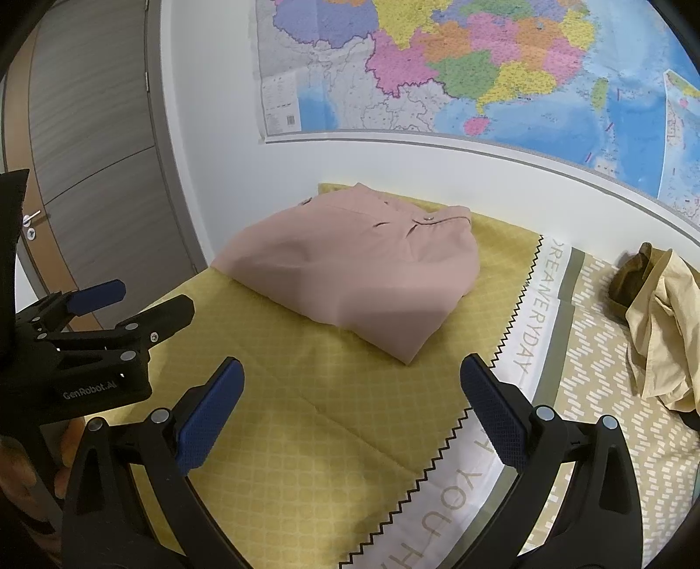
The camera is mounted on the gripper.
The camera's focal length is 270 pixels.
Question: Who's farther from the camera here, the spot at pixel (551, 347) or the spot at pixel (236, 192)?
A) the spot at pixel (236, 192)
B) the spot at pixel (551, 347)
Answer: A) the spot at pixel (236, 192)

Question: the depth at the spot at pixel (491, 132)?
A) 0.40 metres
B) 0.19 metres
C) 0.28 metres
Answer: C) 0.28 metres

Question: Give me the range from the camera to the spot at pixel (481, 177).
A) 0.32 metres
B) 0.60 metres
C) 1.12 metres
D) 2.08 metres
Answer: A) 0.32 metres

Question: Depth to the spot at pixel (393, 294), please.
A) 0.03 metres
B) 0.06 metres
C) 0.26 metres
D) 0.13 metres
Answer: C) 0.26 metres

Question: What distance separates the spot at pixel (481, 177) from the spot at pixel (551, 347)?
A) 0.40 metres
B) 0.24 metres
Answer: B) 0.24 metres

Question: How far into the scene is the spot at pixel (425, 69), counting from the camera?
A) 0.18 metres
B) 0.28 metres
Answer: B) 0.28 metres

